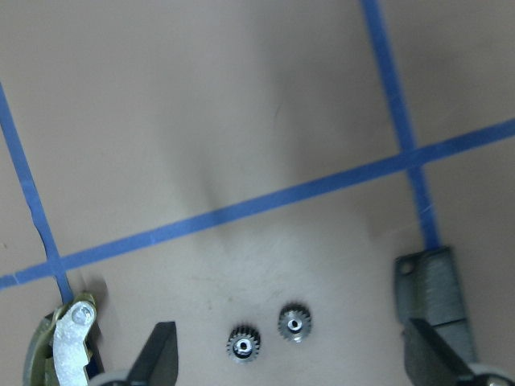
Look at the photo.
Q1. Needed: the hand-frame displacement taking the fingertips to the gear at (x=244, y=343). In centimetres, please.
A1. 2.4 to the left, 5.5 down, 8.9 forward

